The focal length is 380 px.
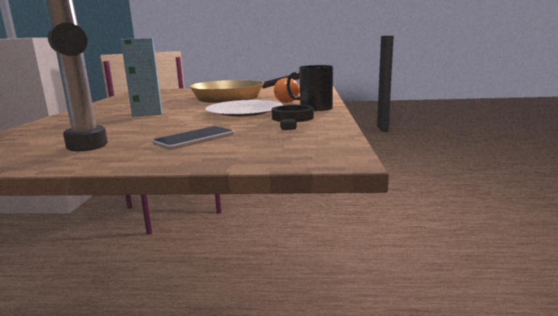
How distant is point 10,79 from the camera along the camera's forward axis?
6.358ft

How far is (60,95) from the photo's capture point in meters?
2.084

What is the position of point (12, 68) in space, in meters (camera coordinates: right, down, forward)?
(-1.334, -0.447, 1.920)

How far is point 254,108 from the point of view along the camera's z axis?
3.352 ft

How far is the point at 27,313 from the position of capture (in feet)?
4.471

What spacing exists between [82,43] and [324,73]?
1.774ft

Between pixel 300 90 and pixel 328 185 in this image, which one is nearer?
pixel 328 185

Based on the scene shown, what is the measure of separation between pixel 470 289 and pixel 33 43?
2.223 m

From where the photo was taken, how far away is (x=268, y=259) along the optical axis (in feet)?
5.397

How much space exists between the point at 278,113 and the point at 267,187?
1.164 feet

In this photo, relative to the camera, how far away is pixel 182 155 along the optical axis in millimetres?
645

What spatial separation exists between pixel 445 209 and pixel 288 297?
1.098 metres

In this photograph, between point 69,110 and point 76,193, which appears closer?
point 76,193

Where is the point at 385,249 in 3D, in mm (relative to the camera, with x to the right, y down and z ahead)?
(472, 402, 1690)

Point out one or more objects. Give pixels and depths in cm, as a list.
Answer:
- plate (243, 107): 104.7 cm
- plug (288, 124): 78.7 cm
- phone (192, 137): 72.8 cm
- mug (314, 86): 96.3 cm

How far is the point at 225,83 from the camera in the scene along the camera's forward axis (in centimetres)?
134.8

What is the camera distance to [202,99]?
1.182 metres

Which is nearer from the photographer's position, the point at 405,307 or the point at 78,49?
the point at 78,49
